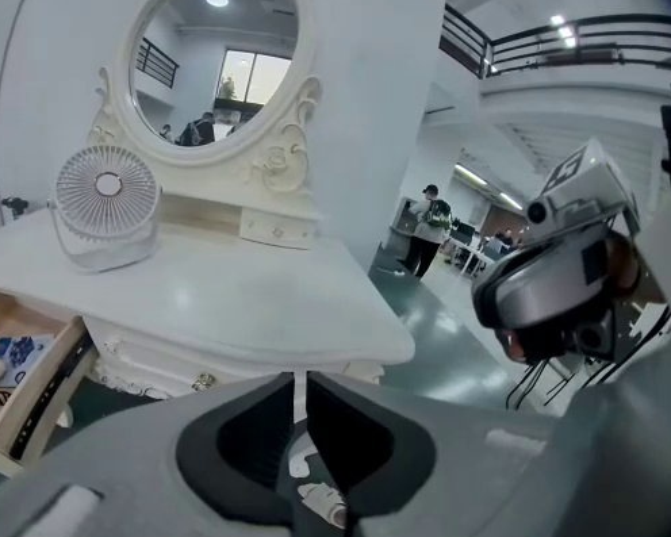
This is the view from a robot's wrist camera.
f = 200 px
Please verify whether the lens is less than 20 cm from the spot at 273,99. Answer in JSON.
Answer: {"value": false}
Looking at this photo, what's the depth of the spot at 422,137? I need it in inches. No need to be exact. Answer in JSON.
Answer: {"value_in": 127}
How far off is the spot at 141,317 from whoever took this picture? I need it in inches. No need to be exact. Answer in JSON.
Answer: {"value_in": 7}
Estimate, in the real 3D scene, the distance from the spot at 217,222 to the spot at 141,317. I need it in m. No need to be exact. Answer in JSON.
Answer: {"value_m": 0.37}
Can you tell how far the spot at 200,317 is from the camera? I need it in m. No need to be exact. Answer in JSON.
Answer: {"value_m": 0.21}
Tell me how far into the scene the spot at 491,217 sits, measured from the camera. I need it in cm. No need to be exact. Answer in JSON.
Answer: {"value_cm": 444}
